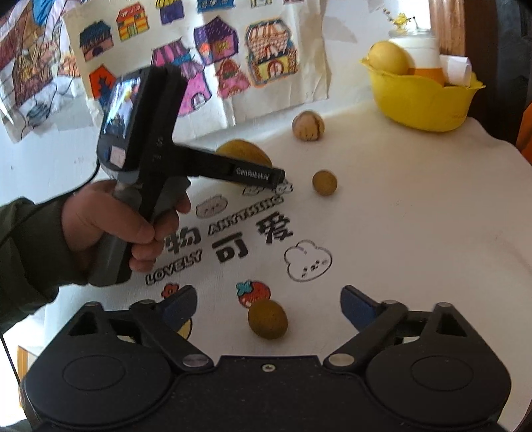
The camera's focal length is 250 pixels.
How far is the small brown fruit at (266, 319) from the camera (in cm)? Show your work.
True span ≈ 2.7 cm
Opposite edges: (248, 323), (286, 315)
Span in pixels = √((286 - 248)² + (323 - 315)²) = 39 px
Distance = focal length × true span / span in pixels = 250 × 2.7 / 39 = 17.3 cm
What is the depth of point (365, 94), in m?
0.41
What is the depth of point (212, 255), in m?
0.23
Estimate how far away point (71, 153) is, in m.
0.27
